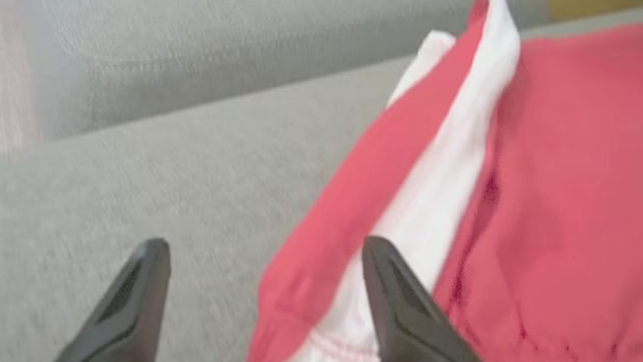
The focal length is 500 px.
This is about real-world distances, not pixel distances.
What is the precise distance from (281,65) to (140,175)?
0.258 metres

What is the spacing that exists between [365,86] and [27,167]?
7.23 inches

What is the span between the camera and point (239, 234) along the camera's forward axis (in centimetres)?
17.7

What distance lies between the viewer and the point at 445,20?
1.702ft

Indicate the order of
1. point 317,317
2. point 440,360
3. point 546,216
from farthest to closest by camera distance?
point 546,216 > point 317,317 > point 440,360

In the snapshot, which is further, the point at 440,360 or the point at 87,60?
the point at 87,60

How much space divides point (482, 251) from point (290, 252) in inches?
1.96

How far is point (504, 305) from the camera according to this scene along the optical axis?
120mm

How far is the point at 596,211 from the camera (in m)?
0.138

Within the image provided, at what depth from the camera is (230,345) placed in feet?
0.454

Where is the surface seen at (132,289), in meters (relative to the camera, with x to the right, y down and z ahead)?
(-0.033, 0.019, 0.082)

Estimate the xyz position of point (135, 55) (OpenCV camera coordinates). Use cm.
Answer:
(-15.2, -10.4, 39.8)

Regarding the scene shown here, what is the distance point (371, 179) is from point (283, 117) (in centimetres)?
11.6

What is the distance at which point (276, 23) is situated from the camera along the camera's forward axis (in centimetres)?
44.8

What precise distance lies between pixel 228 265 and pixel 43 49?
405 millimetres

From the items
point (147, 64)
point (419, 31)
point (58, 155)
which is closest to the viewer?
point (58, 155)

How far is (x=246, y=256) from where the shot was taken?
168 mm

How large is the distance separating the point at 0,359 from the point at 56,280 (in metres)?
0.032

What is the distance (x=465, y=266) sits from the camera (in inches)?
5.18

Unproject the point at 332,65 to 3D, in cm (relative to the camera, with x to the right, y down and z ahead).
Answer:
(0.9, -10.6, 46.7)

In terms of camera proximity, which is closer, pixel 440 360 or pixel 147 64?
pixel 440 360

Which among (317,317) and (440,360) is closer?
(440,360)

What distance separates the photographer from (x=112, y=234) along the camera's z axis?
17.5cm
